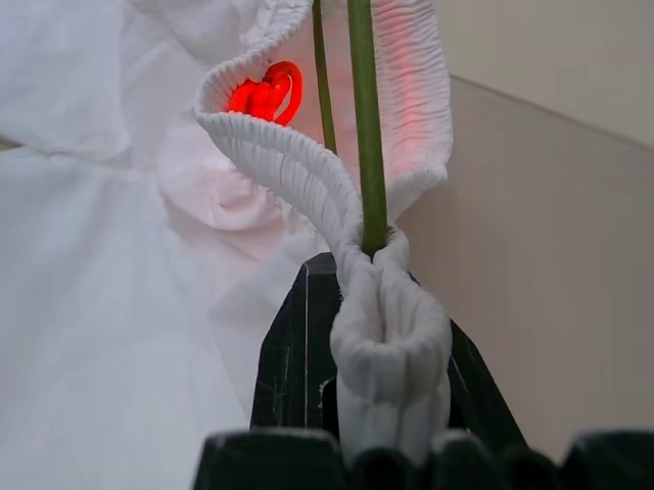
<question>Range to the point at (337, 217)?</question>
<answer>7.5 centimetres</answer>
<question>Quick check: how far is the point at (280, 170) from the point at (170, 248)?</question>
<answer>14.3 centimetres</answer>
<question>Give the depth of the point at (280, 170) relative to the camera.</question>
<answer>9.0 centimetres</answer>
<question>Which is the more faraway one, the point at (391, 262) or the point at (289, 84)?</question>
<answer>the point at (289, 84)</answer>
